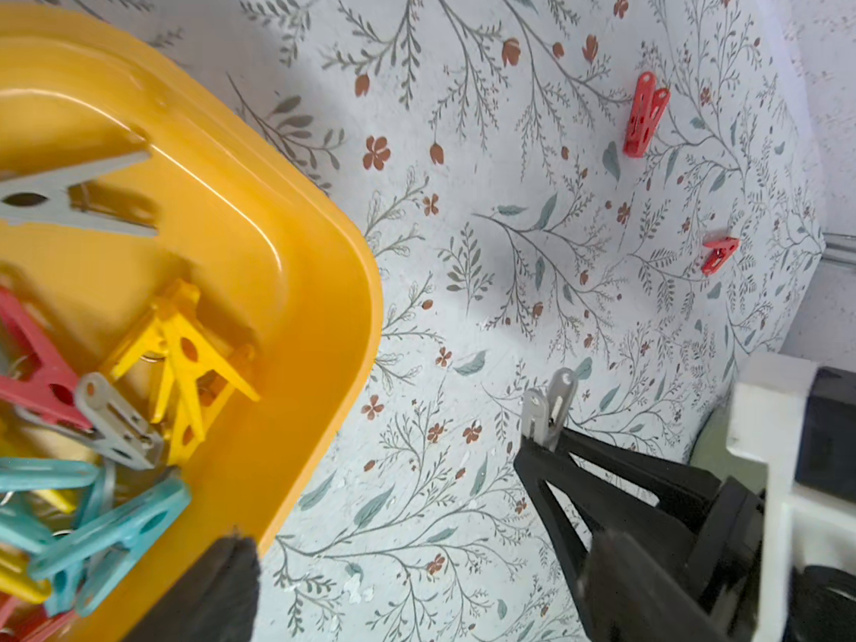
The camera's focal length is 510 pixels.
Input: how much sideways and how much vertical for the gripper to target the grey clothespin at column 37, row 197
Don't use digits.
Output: thirteen centimetres to the left; three centimetres up
